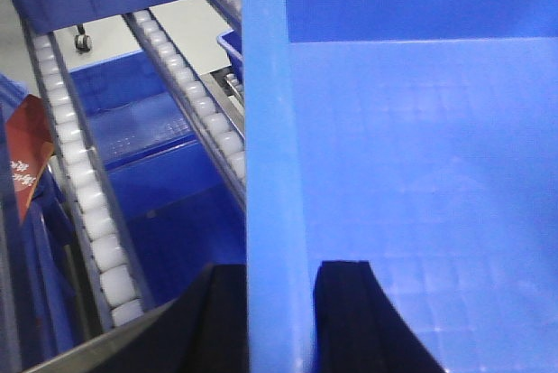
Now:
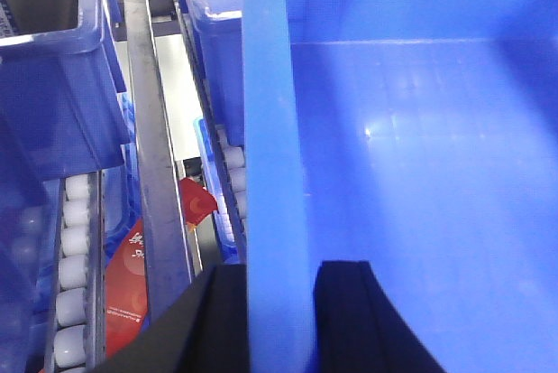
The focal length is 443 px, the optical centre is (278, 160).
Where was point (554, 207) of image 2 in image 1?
[534, 218]
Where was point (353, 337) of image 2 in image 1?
on the gripper
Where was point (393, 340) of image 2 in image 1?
on the gripper
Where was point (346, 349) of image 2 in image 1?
on the gripper
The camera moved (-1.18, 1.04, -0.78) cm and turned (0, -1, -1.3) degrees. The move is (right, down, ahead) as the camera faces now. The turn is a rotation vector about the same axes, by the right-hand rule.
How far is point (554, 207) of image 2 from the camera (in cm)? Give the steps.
In image 1: (534, 218)
Lens distortion: small
Without the rotation = (534, 218) rotated by (0, 1, 1.3) degrees = (543, 225)
Disparity in y = 225 - 207 = 18 px
Pixels from centre = 225 - 160 = 65 px
Depth = (focal length * move down - pixels from centre * move ahead) / disparity = (443 * 1.04 - 65 * (-0.78)) / 18 = (460.72 - (-50.7)) / 18 = 511.42 / 18 = 28.4 cm
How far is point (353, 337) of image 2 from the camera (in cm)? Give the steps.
In image 1: it moves with the camera, so can't triangulate
Depth by eye: about 8.3 cm
